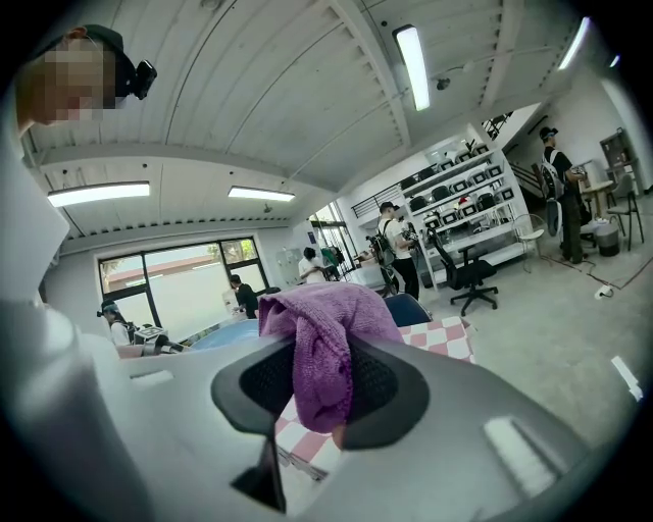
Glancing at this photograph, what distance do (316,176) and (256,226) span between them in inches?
85.28

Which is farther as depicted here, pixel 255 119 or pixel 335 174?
pixel 335 174

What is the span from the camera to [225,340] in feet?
1.116

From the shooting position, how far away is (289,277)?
3.910m

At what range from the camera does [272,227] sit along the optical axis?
14.974ft

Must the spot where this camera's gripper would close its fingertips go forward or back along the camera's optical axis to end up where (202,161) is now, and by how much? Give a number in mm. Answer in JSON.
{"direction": "forward", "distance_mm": 1302}

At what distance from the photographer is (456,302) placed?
1.802 m

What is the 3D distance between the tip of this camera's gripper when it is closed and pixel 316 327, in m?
0.022

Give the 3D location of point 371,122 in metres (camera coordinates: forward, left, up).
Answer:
(2.005, -0.837, 2.180)

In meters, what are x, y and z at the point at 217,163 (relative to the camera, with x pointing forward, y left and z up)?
(1.560, 1.289, 1.157)

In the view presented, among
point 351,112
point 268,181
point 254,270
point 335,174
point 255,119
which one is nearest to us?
point 255,119

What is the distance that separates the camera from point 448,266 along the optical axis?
1.576 m

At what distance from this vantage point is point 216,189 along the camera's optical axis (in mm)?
2272

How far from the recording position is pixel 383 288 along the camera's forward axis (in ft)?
11.256

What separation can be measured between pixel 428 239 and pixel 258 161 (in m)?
2.643

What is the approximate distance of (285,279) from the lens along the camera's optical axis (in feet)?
12.459

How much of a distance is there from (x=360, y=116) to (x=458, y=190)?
80.04 inches

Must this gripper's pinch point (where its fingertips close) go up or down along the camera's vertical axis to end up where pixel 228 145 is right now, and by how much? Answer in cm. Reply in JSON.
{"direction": "up", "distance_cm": 146.9}

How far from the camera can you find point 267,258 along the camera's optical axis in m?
4.158

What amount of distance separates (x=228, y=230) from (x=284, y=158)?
2363 mm

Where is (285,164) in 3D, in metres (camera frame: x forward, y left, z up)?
(2.425, 0.616, 1.582)

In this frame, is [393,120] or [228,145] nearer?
[228,145]

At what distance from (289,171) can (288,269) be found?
235.3cm

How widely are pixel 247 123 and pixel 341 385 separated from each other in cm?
227.8

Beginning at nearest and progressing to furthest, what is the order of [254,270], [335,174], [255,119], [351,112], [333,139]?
[255,119] < [351,112] < [333,139] < [335,174] < [254,270]

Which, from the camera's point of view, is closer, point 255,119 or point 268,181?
point 255,119

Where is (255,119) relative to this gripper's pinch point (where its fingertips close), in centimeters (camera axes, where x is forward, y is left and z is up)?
(128.1, 75.8, 165.3)
